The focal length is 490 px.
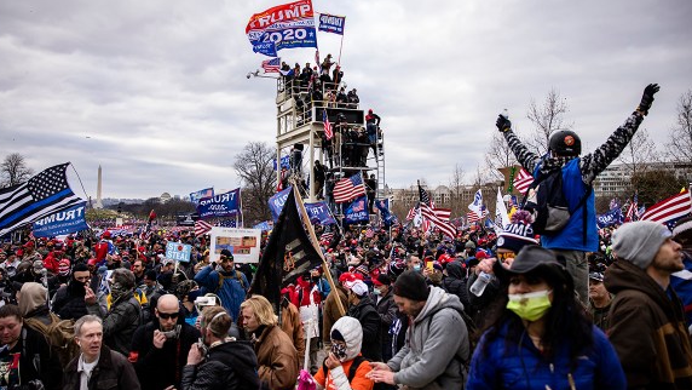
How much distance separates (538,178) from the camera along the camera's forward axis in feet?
14.3

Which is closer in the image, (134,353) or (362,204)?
(134,353)

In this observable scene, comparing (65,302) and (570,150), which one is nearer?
(570,150)

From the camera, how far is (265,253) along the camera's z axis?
5.82 m

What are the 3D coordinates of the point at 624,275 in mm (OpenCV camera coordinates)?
(1573, 454, 2814)

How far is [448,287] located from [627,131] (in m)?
3.96

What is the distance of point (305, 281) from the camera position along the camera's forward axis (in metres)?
9.06

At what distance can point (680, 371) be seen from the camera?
8.69 ft

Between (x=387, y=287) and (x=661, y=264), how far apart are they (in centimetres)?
459

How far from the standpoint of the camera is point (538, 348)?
2349 millimetres

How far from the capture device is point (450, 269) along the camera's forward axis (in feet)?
27.8

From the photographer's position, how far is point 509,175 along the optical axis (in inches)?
587

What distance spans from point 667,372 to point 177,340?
157 inches

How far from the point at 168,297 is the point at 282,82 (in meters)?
29.1

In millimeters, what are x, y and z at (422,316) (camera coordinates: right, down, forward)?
(610, 968, 3917)

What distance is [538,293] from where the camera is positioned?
2.38 metres

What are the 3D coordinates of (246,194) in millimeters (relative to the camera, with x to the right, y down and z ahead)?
(-13112, -81, 63732)

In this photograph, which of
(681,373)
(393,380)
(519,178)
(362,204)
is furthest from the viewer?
(362,204)

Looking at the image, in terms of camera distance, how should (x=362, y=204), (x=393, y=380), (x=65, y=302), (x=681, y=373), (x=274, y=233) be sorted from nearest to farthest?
1. (x=681, y=373)
2. (x=393, y=380)
3. (x=274, y=233)
4. (x=65, y=302)
5. (x=362, y=204)

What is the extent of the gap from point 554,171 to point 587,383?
2325mm

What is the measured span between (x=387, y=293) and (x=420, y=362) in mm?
3436

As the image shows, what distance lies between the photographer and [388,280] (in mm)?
7333

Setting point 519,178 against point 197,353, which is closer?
point 197,353
